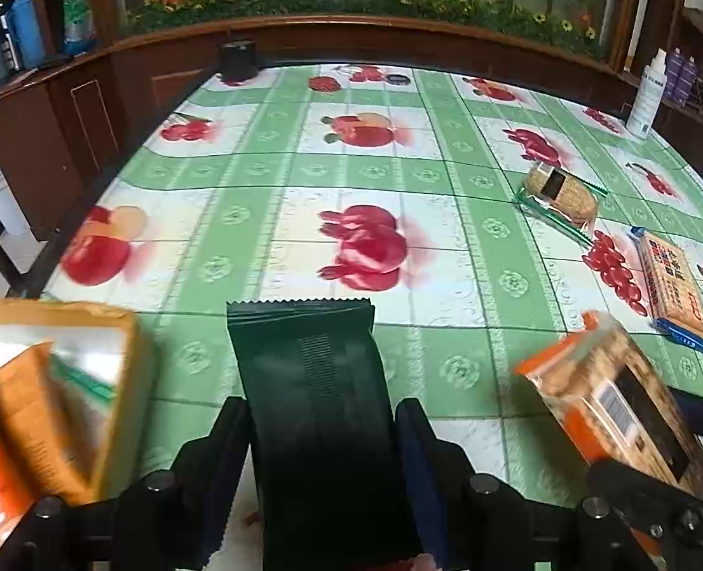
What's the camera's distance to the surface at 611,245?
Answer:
11.5 inches
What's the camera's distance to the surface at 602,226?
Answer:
12.2 inches
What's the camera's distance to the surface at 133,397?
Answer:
6.0 inches
